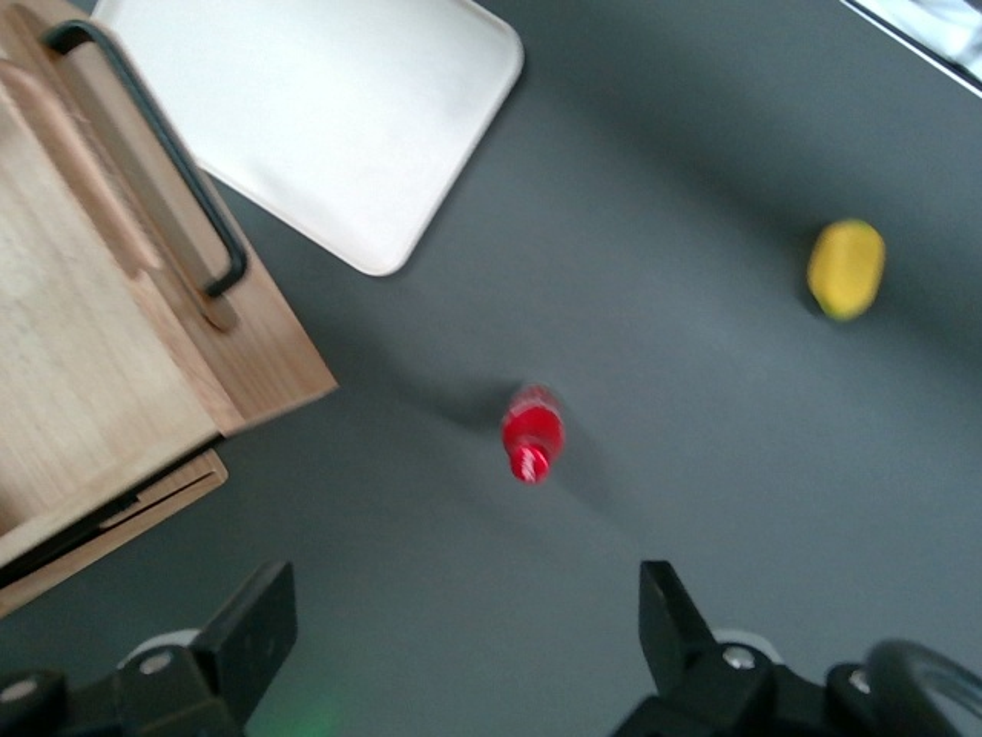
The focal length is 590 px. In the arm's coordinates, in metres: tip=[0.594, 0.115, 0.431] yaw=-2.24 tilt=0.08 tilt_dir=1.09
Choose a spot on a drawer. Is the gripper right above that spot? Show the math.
Drawer: pixel (92, 353)
Spot straight below the gripper: (525, 357)
Error right in the image ~ -0.287 m
Error up in the image ~ 0.034 m
Image right, in the arm's axes = (cos(yaw), sin(yaw)) = (cos(-2.24), sin(-2.24)) = (-0.620, -0.784)
Image up, in the arm's axes = (-sin(yaw), cos(yaw)) = (0.784, -0.620)
Move = error right * image right + error up * image up = -0.287 * (-0.620, -0.784) + 0.034 * (0.784, -0.620) = (0.205, 0.204) m
Target = tip + move = (0.594, 0.115) + (0.205, 0.204) = (0.799, 0.319) m
Distance to move = sqrt(0.205**2 + 0.204**2) = 0.289 m
Lined up (within 0.02 m)? 0.289 >= 0.02, so no
